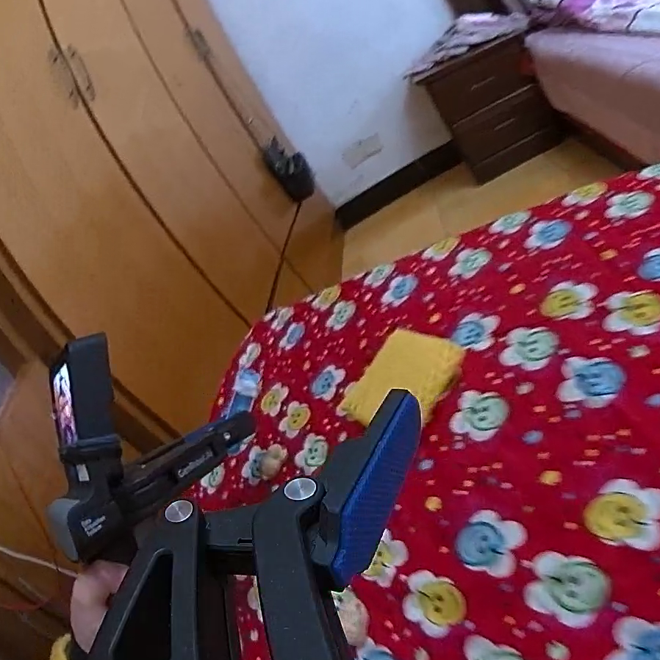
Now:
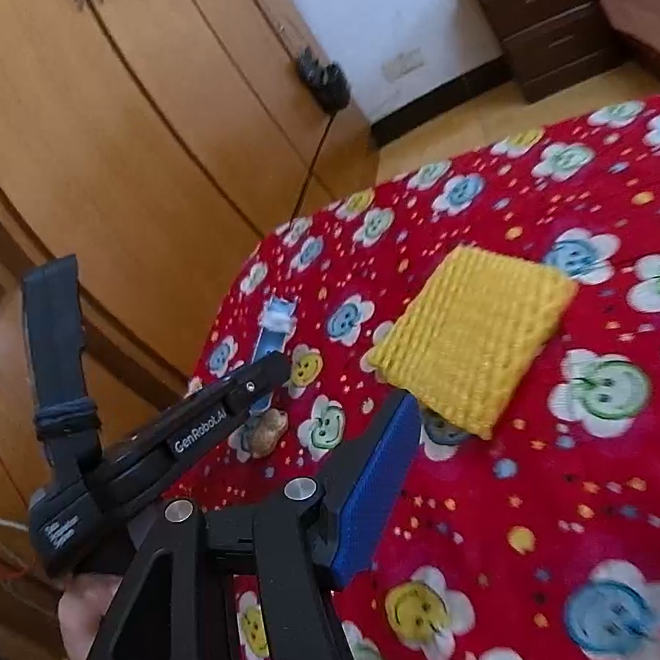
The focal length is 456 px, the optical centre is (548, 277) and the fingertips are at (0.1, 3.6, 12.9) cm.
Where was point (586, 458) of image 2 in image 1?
[470, 454]
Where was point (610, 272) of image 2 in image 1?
[491, 341]
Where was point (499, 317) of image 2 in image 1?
[423, 373]
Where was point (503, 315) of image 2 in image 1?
[421, 371]
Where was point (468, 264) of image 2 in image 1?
[405, 340]
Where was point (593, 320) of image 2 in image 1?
[478, 372]
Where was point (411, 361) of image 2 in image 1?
[369, 404]
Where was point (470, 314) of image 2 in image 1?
[405, 372]
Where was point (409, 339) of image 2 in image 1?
[367, 391]
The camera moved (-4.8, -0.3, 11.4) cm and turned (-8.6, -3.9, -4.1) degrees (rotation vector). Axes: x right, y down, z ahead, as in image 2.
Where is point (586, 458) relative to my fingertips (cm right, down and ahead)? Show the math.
Match in image 1: (470, 454)
Lens distortion: too large to triangulate
Depth ~ 15.3 cm
Right of the camera ~ 1.3 cm
Down from the camera ~ 6.5 cm
Offset = (right, down, depth) - fingertips = (1.3, 6.5, 15.3) - (0.1, 3.6, 12.9) = (1.2, 2.9, 2.4) cm
Would the fingertips close on that exact spot? no
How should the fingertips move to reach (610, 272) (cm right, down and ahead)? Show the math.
Match in image 1: (491, 341)
Lens distortion: small
Corrected for the turn = (491, 341) rotated by (8.6, 3.9, 4.1) degrees = (521, 269)
Parallax in x = 521 - 610 = -89 px
Pixels from centre = 521 - 548 = -27 px
Depth = (focal length * move right - pixels from centre * move ahead) / parallax = (456 * (-4.8) - (-27) * 11.4) / (-89) = (-2188.8 - (-307.8)) / (-89) = -1881 / (-89) = 21.1 cm
Right of the camera = (x - centre x) * depth / focal length = (610 - 548) * 21.1 / 456 = 2.9 cm
Down from the camera = (y - centre y) * depth / focal length = (272 - 277) * 21.1 / 456 = -0.2 cm
Offset = (right, down, depth) - fingertips = (2.9, -0.2, 21.1) - (0.1, 3.6, 12.9) = (2.8, -3.8, 8.2) cm
Would the fingertips close on that exact spot? no
